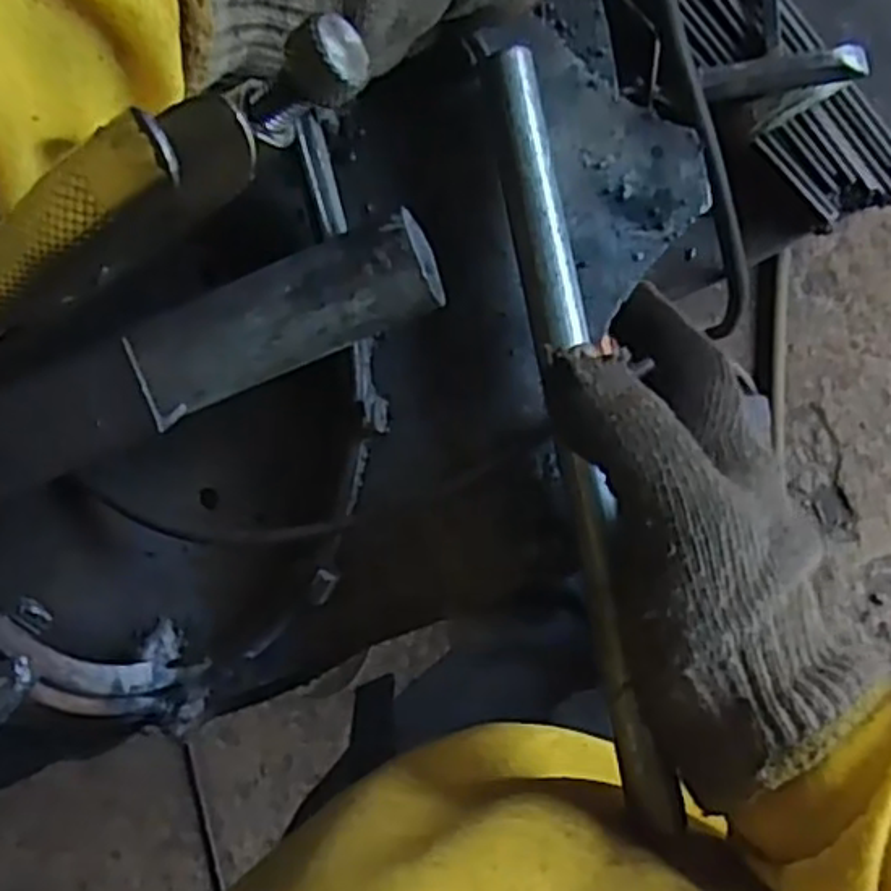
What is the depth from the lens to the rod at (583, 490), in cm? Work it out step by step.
Opposite edges: (503, 49), (663, 836)
Physical span parallel to the image plane ≈ 25.0 cm
Span in the image = √((663 - 503)² + (836 - 49)²) = 803 px
Focal length ≈ 950 px
Depth = focal length × physical span / span in the image = 950 × 25.0 / 803 = 29.6 cm
